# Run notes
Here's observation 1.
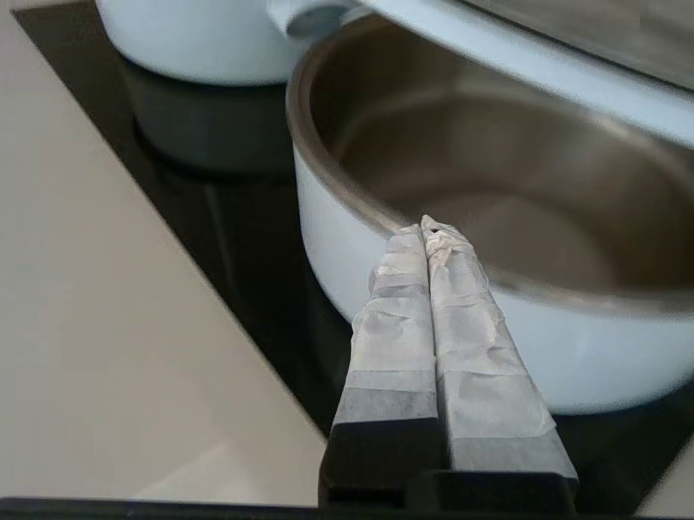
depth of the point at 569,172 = 38.3 cm
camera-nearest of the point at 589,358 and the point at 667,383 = The point at 589,358
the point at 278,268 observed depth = 32.6 cm
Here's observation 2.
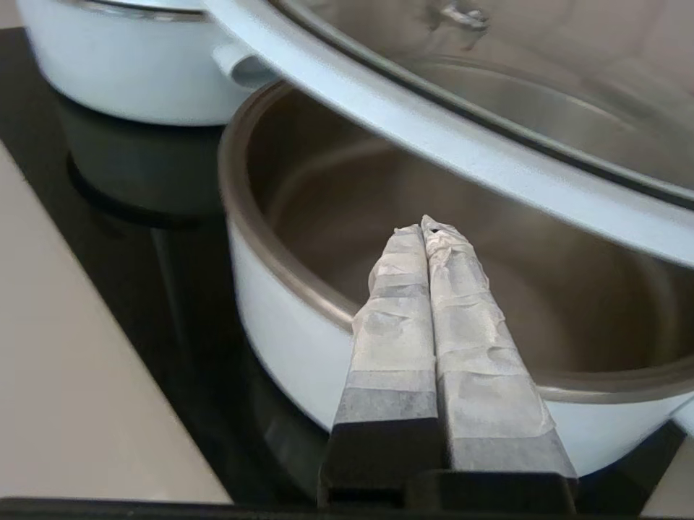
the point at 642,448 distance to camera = 27.0 cm
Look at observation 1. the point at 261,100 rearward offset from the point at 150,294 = 16.7 cm
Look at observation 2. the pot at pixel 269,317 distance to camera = 23.1 cm
